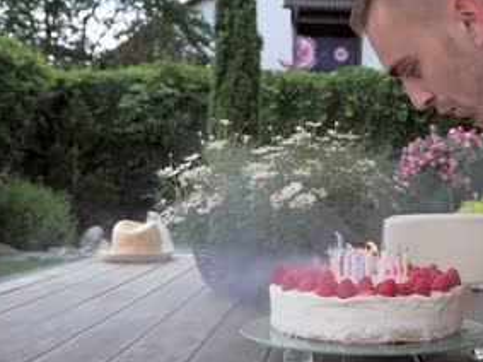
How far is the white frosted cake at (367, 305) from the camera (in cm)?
121.6
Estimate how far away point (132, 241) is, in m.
3.029
